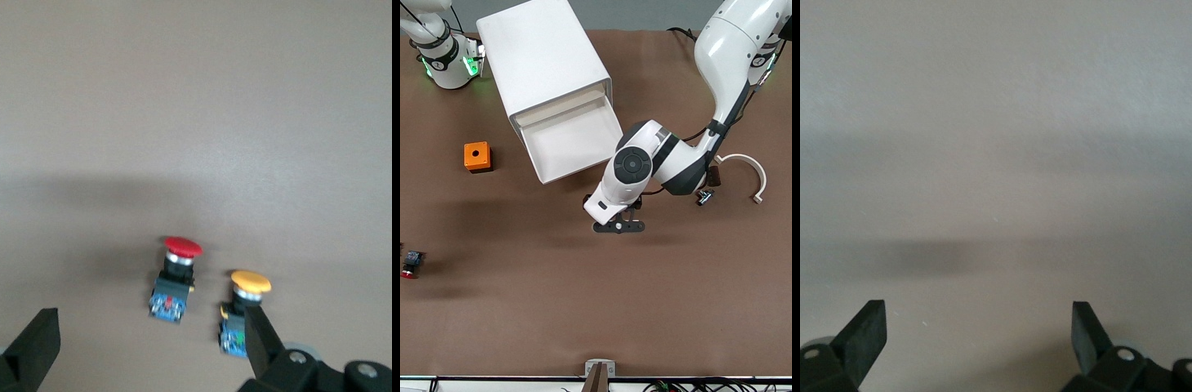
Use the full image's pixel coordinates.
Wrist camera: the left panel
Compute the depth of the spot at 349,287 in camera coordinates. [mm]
336 mm
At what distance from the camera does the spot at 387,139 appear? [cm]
33.0 cm
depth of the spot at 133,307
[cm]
32.9 cm
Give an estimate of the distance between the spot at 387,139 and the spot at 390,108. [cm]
3.1 cm
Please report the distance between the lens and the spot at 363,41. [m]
0.324 m
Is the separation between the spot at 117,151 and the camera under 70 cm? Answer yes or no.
yes
